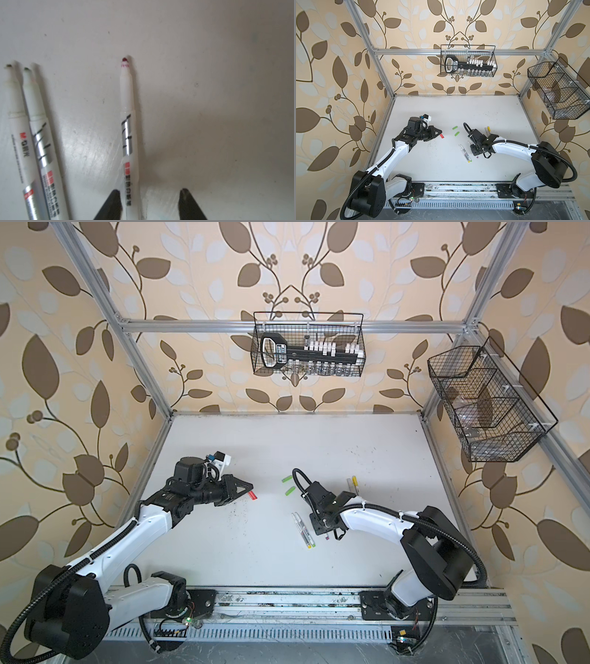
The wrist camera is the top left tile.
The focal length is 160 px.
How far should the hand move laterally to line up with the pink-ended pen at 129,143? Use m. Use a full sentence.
Centering the tool tip on the pink-ended pen at 129,143 calls for a sideways translation of 0.013 m left.
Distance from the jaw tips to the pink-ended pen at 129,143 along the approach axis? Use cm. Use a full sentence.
Moving straight along its axis, the tool tip reaches the level of the pink-ended pen at 129,143 after 2.5 cm.
